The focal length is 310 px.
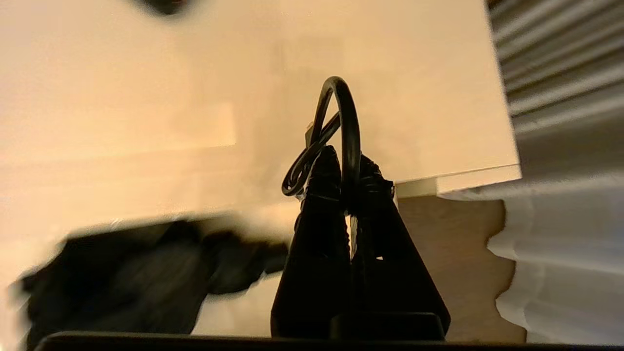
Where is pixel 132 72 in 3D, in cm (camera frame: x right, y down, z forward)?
(-15.1, -8.8, 26.0)

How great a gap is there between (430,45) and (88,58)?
1.133ft

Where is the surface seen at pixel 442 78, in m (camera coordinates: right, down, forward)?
(0.152, -0.117, 0.368)

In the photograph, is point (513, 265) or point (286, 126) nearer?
point (286, 126)

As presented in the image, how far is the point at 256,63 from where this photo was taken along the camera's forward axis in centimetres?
29.6

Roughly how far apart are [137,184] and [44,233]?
6.9 centimetres

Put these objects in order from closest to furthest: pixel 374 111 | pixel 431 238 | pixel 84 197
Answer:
pixel 84 197 → pixel 374 111 → pixel 431 238

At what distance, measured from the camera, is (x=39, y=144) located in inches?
9.14

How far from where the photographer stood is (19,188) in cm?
22.4

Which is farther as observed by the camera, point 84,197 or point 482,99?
point 482,99

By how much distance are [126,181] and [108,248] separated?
0.072 m

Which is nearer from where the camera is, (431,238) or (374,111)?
(374,111)

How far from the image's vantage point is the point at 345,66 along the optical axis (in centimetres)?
32.7

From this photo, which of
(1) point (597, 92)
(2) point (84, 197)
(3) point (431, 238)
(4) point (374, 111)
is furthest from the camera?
(3) point (431, 238)

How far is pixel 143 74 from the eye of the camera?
26.2 cm

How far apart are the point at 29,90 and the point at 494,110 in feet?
1.531

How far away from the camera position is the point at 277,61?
30.3 centimetres

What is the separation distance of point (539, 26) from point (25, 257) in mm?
811

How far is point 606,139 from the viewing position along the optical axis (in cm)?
49.1

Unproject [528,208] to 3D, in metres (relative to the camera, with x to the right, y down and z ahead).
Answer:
(0.541, 0.078, 0.784)

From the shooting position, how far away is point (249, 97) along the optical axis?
0.949 ft

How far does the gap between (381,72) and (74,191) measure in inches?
11.89

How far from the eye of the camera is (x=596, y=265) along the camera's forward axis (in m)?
0.636
